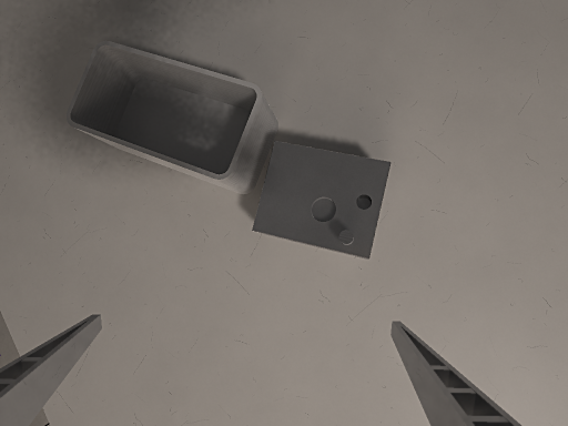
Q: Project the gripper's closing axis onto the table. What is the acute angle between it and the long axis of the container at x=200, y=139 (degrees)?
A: 20 degrees
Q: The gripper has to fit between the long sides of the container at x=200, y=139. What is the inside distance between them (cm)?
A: 7.0 cm
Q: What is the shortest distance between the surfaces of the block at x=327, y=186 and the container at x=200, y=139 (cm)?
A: 1.7 cm
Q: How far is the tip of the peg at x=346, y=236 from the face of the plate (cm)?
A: 1.6 cm
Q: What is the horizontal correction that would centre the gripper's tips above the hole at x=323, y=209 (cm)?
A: 6.2 cm
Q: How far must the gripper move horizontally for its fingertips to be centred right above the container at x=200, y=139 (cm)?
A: 18.2 cm
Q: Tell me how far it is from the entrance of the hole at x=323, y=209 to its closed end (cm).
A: 0.6 cm
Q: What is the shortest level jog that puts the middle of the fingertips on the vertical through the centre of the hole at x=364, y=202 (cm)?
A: 7.8 cm
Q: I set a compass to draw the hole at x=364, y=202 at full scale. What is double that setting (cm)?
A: 1.1 cm
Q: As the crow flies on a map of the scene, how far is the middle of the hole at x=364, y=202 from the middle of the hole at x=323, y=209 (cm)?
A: 3.0 cm
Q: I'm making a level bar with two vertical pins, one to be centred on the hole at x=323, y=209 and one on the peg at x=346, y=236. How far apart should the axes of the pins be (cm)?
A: 2.7 cm
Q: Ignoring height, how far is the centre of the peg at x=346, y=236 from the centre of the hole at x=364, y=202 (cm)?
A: 2.9 cm
